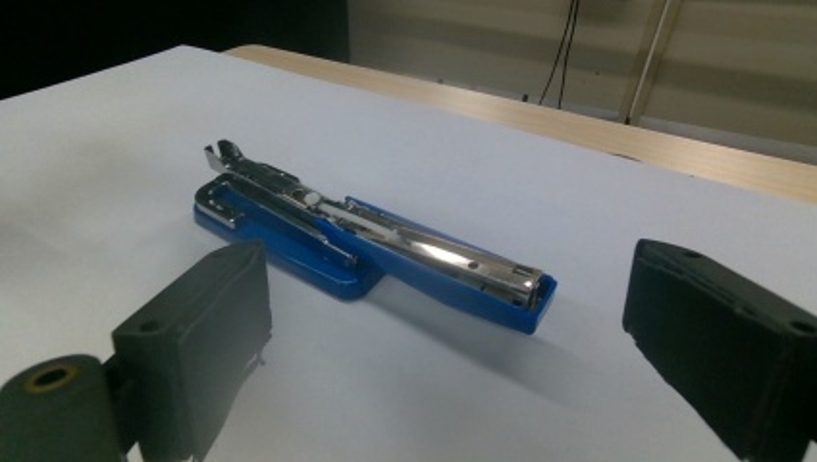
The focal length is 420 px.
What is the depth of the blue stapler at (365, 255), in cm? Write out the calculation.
Actual size: about 4.7 cm
Edge pixels: (347, 299), (384, 210)
Size in the image = sqrt((384 - 347)^2 + (299 - 210)^2) = 96 px
Distance = focal length * actual size / size in the image = 420 * 4.7 / 96 = 20.6 cm
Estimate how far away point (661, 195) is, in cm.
26.5
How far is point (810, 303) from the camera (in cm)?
19.6
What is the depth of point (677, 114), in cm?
125.2
